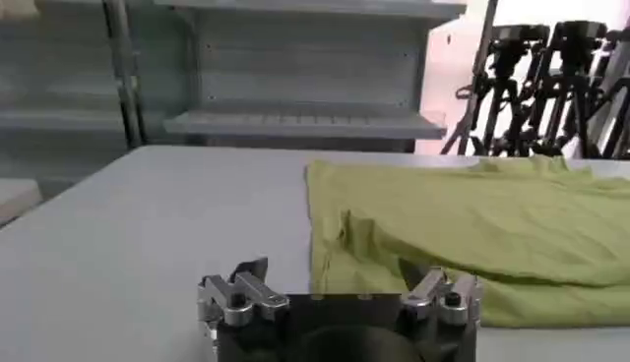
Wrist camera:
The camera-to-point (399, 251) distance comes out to 0.3 m.
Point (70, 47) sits 1.3 m from the camera.
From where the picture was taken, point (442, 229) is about 0.3 m away.
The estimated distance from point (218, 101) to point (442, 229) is 1.2 m.
